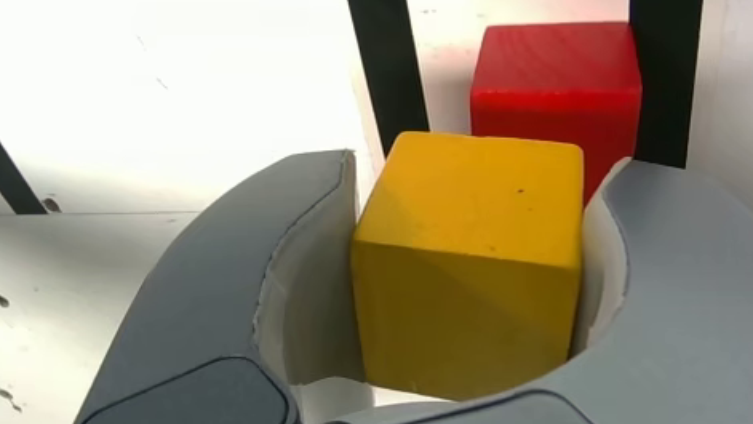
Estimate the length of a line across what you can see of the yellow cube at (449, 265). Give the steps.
Physical size ≈ 3.8 cm
Edges: (352, 259), (581, 275)
Apparent size = √((581 − 352)² + (275 − 259)²) = 230 px
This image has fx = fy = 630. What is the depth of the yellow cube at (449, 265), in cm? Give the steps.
Distance = focal length × physical size ÷ apparent size = 630 × 3.8 ÷ 230 = 10.4 cm
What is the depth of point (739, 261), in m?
0.07
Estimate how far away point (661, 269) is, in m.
0.07
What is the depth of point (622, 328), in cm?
6.8
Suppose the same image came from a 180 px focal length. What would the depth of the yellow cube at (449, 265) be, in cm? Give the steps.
Distance = focal length × physical size ÷ apparent size = 180 × 3.8 ÷ 230 = 3.0 cm
